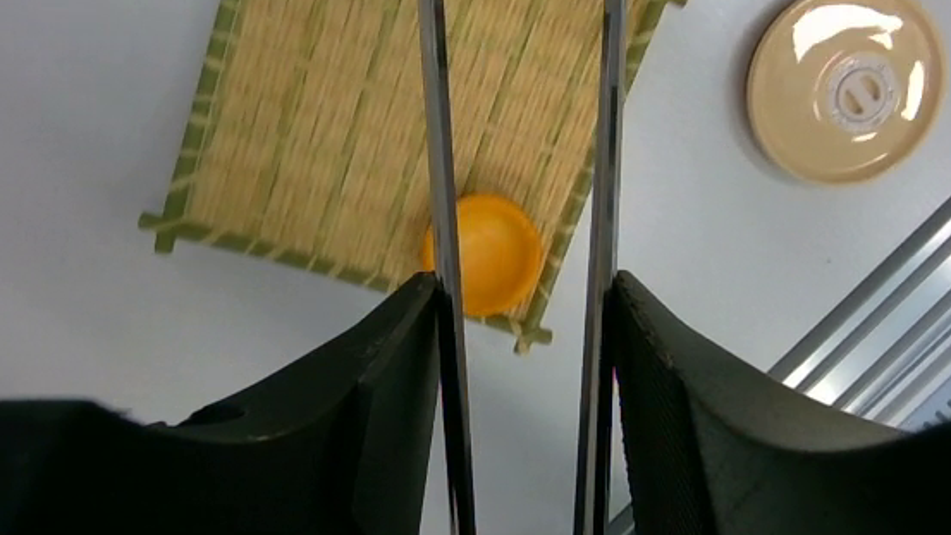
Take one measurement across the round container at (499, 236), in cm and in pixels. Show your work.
Actual size ≈ 6.2 cm
Opposite edges: (497, 197), (505, 312)
Size in pixels = √((505 - 497)² + (312 - 197)²) = 115 px
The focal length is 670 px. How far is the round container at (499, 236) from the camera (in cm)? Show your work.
Depth = focal length × actual size / size in pixels = 670 × 6.2 / 115 = 36.1 cm
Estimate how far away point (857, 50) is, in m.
0.38
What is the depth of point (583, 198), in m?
0.38
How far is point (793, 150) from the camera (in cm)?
38.7
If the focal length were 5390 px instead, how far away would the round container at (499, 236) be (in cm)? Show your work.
Depth = focal length × actual size / size in pixels = 5390 × 6.2 / 115 = 290.6 cm
